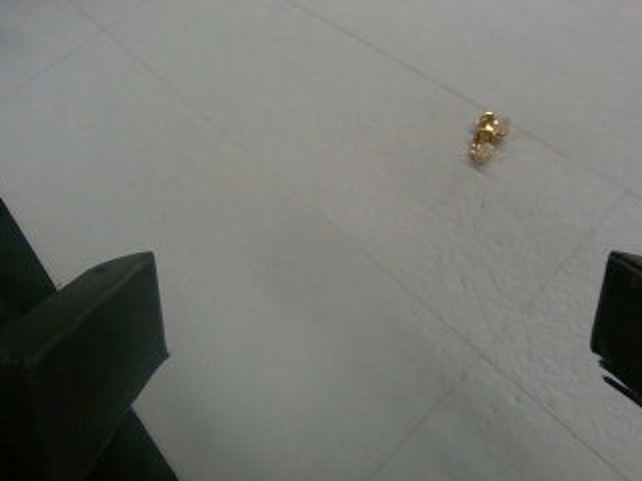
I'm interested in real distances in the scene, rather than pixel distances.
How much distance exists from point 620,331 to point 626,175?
0.403ft

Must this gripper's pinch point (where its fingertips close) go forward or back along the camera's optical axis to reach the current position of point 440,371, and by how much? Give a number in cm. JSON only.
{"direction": "forward", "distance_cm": 4.5}

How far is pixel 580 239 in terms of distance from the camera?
6.61 inches

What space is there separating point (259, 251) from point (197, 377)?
5.8 centimetres

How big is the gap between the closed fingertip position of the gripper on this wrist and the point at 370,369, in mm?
66

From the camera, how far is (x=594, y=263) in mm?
163

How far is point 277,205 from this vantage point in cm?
20.3

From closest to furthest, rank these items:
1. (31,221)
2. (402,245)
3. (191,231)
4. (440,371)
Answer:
(440,371) → (402,245) → (191,231) → (31,221)

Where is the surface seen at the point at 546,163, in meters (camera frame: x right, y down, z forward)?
(0.098, -0.034, 0.185)

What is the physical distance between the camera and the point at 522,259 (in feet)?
0.554

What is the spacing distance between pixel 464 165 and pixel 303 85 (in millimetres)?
97

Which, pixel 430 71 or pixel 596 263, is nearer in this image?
pixel 596 263

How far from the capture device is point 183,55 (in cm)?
26.4

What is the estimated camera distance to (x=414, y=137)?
204 millimetres

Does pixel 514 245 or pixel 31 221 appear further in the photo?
pixel 31 221

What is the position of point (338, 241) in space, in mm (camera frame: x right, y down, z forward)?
(8, 0, 188)

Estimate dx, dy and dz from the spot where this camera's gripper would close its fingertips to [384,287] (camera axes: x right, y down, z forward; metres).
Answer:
(0.013, 0.013, 0.063)

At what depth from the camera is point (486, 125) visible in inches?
7.62

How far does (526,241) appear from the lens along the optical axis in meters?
0.172

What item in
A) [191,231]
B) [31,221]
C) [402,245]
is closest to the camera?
[402,245]

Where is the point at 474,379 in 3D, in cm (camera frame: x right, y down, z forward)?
(5.5, 5.0, 15.3)

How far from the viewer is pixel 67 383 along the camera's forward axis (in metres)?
0.062

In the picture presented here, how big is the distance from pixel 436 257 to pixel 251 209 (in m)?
0.087

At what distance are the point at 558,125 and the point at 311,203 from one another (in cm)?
11.7

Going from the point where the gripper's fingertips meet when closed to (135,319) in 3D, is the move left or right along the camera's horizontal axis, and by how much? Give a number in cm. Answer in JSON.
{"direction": "left", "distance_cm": 4.7}

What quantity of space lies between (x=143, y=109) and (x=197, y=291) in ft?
0.401
